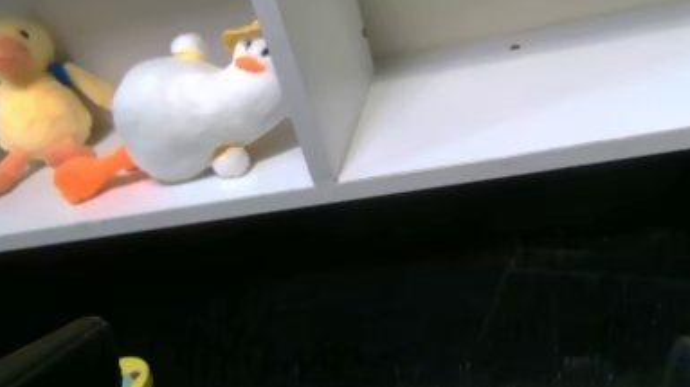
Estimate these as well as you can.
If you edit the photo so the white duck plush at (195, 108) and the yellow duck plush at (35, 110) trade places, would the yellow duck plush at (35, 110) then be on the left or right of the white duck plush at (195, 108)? right
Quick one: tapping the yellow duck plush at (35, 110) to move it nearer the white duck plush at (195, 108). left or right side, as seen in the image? left
